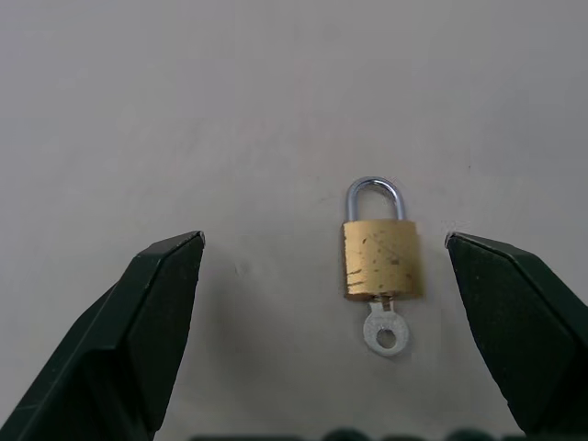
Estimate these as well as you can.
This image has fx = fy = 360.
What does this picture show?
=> A small brass padlock with a silver key in it lies on a plain grey surface between two black gripper fingers.
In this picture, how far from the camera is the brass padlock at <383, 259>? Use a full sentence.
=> Seen from the camera, the brass padlock at <383, 259> lies at a depth of 11.0 cm.
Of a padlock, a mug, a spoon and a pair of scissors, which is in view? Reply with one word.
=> Padlock
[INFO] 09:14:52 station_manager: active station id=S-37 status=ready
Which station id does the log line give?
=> The log line gives station id S-37.
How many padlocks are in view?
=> There is one padlock in view.
